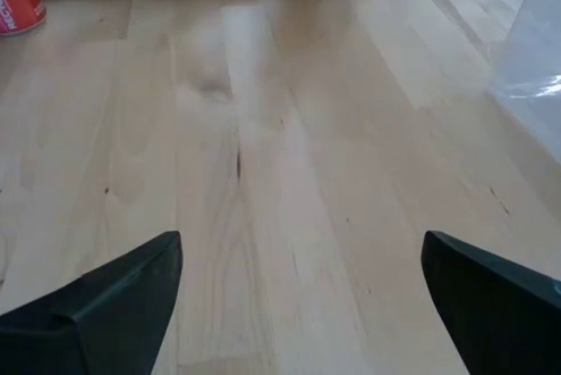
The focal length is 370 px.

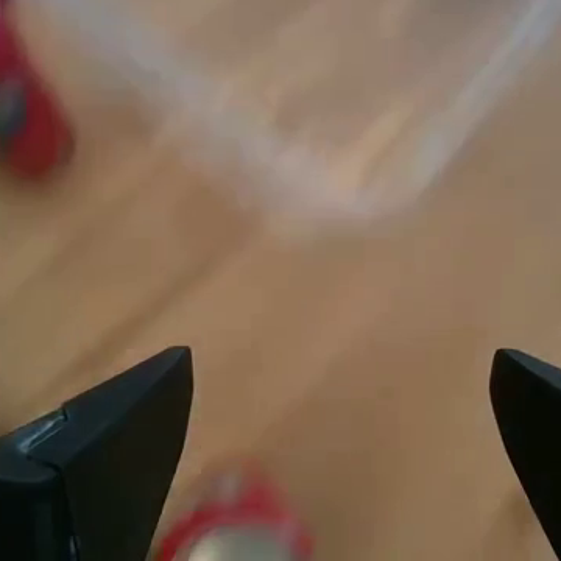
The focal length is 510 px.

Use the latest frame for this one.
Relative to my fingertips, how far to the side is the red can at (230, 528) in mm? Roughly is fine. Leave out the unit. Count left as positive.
+41
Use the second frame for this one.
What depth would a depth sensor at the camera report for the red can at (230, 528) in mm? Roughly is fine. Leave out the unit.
300
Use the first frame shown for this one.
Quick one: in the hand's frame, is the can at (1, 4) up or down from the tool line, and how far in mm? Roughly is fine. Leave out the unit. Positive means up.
+98
